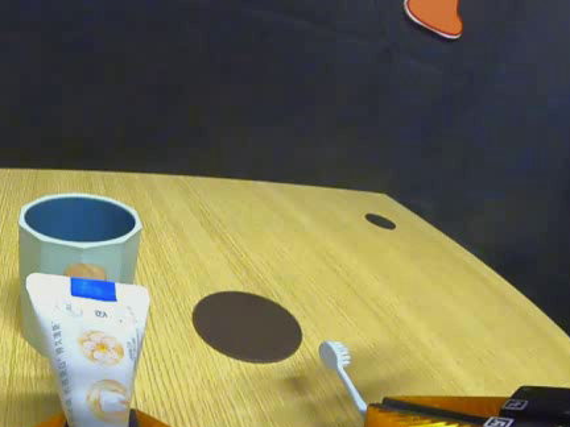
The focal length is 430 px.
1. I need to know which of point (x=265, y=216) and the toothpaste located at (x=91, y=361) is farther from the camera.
point (x=265, y=216)
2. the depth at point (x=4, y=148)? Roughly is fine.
around 53 centimetres
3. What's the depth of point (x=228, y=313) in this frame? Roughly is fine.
around 38 centimetres
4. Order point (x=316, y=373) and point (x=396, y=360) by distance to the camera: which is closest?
point (x=316, y=373)
